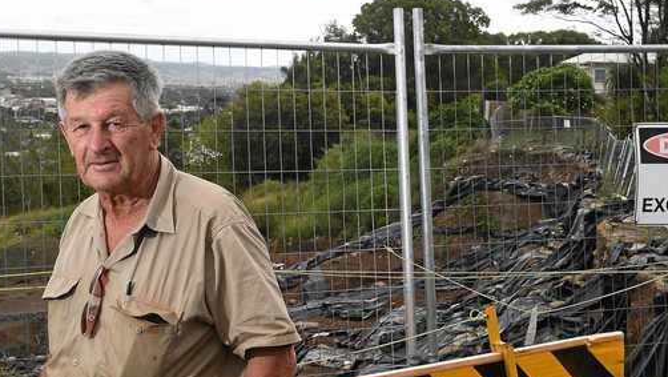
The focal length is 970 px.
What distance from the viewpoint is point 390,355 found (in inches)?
191

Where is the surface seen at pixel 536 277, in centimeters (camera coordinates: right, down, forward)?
(111, 49, 525)

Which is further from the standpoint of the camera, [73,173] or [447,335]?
[447,335]

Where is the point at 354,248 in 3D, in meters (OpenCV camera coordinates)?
(0.10, 0.30, 4.82)

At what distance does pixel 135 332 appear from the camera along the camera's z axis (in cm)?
242

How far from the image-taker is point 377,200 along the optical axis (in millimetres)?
4855

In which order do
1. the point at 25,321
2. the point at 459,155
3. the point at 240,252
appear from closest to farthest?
the point at 240,252, the point at 25,321, the point at 459,155

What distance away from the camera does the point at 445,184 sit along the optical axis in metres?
4.98

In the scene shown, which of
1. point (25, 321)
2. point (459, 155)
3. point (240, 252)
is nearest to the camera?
point (240, 252)

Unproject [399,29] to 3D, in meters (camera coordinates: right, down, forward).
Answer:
(0.33, -0.78, 4.78)

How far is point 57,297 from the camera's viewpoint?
2649 mm

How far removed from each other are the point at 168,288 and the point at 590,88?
3431 millimetres

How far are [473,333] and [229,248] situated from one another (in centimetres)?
304

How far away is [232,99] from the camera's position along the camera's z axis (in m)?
4.52

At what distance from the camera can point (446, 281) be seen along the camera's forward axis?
5020mm

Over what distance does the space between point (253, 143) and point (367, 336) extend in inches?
44.7

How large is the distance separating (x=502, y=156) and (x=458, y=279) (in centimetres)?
69

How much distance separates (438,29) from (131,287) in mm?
42323

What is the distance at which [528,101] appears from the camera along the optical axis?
5.11 m

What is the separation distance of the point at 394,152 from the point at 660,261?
6.29 feet

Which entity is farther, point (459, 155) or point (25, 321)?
point (459, 155)

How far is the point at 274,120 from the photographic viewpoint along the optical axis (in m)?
4.63

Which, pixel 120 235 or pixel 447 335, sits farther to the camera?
pixel 447 335
